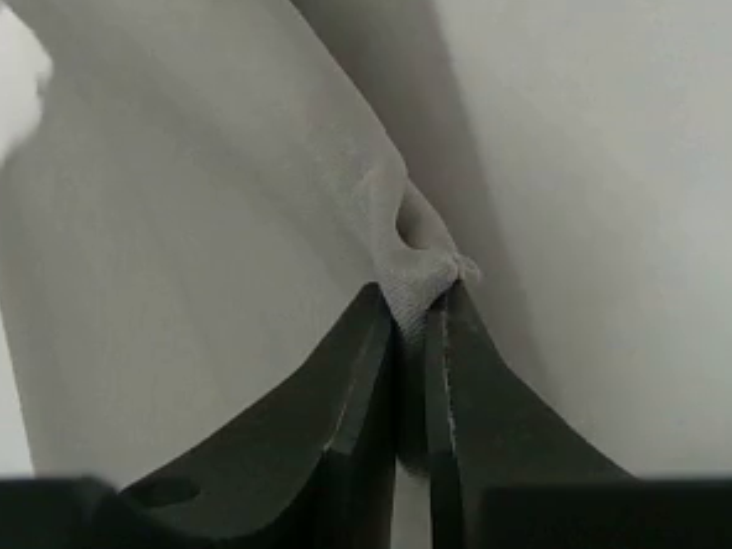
Question: Tell me how much more distant the point at column 656, row 139 is than the point at column 515, row 419. Measure in cm. Just the number.
Answer: 18.8

Question: what is distance of the point at column 560, row 25 to the camera
Measure in cm. Just the number.
Answer: 30.8

Question: How much distance separates the camera from the point at column 406, row 92 in cm? Just the number.
Answer: 34.4

Question: What is the depth value of the point at column 594, row 246 in cm? Just the number.
Answer: 29.1

Question: Compute the depth of the point at column 617, row 238 in camera coordinates. Measure in cm. Just the number.
Answer: 28.6

Question: How far is the point at column 243, row 468 from where the picture was taken in cm? Just the number.
Answer: 8.3

Question: Roughly how far is the point at column 617, row 238 from the point at column 406, row 92 in the actual scene in cm? Just the number.
Answer: 9.9

